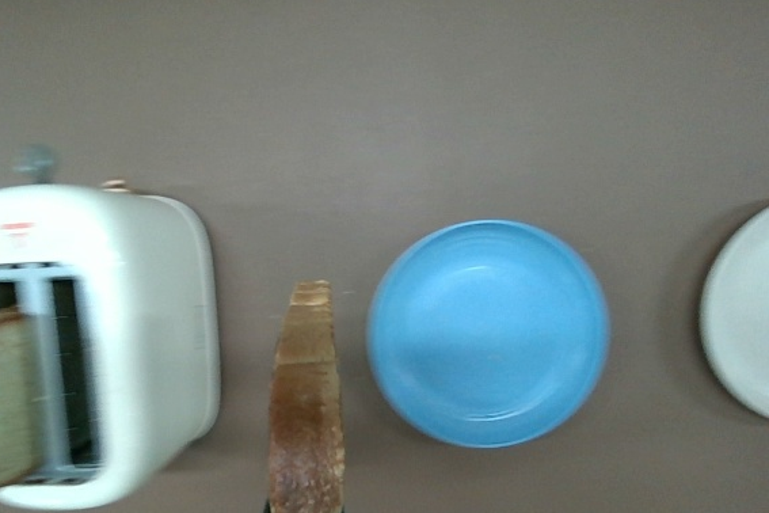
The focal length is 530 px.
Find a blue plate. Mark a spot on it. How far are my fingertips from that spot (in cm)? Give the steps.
Where the fingertips would meet: pixel (306, 511), depth ≈ 16.4 cm
Blue plate: pixel (488, 331), depth ≈ 46.5 cm
Forward = object depth − fingertip depth = 46.5 − 16.4 = 30.1 cm
Right of the fingertips ≈ 14.3 cm
Down from the fingertips ≈ -4.5 cm
Distance = √(forward² + right² + down²) = √(30.1² + 14.3² + (-4.5)²) = 33.6 cm
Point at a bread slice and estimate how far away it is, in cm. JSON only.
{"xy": [307, 415], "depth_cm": 13.4}
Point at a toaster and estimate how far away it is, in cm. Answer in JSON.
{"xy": [132, 348], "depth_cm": 34.4}
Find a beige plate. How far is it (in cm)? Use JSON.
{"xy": [741, 314], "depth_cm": 44.1}
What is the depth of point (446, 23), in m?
0.442
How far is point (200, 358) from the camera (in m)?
0.449
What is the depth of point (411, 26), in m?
0.444
